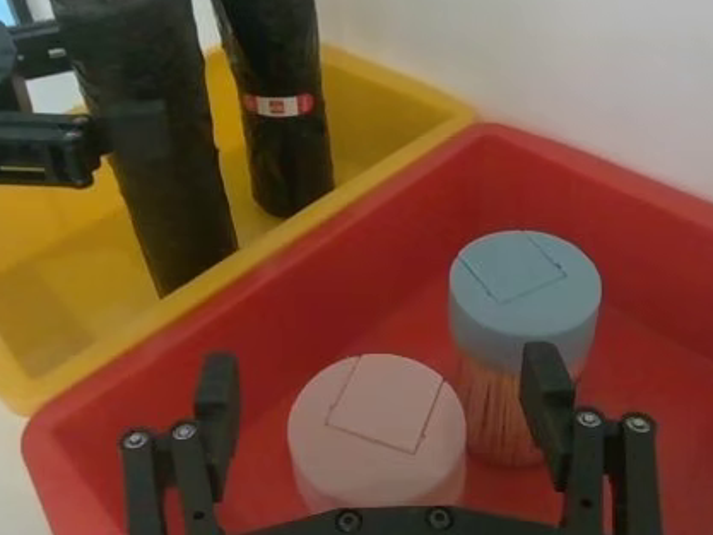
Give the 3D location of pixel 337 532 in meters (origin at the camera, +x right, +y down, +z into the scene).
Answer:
(-0.003, 0.043, 0.112)

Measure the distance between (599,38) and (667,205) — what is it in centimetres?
7.2

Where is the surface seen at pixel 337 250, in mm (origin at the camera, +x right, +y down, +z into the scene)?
(-8, -7, 270)

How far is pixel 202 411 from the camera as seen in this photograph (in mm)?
156

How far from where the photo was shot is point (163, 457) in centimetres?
14.6

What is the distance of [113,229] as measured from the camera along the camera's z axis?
1.222ft

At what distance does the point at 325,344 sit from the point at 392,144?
5.02 inches

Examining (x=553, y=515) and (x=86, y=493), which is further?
(x=553, y=515)

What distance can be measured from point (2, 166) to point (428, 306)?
0.621 feet

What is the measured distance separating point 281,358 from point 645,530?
0.17m

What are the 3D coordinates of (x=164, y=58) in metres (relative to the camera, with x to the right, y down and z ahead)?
(-0.066, -0.072, 0.226)

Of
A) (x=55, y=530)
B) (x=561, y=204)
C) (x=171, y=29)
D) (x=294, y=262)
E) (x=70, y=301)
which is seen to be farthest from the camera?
(x=70, y=301)

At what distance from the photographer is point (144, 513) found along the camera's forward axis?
0.13 metres

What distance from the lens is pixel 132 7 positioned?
0.21 m

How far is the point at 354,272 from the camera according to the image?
0.28 m

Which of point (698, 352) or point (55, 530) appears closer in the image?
point (55, 530)

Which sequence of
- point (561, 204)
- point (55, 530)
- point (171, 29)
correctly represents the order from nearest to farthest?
point (55, 530), point (171, 29), point (561, 204)

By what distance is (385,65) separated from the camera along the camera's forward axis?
36.1 centimetres

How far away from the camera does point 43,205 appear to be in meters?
0.35

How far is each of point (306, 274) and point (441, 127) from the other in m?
0.10

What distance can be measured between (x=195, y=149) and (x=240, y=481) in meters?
0.13

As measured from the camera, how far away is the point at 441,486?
0.567ft
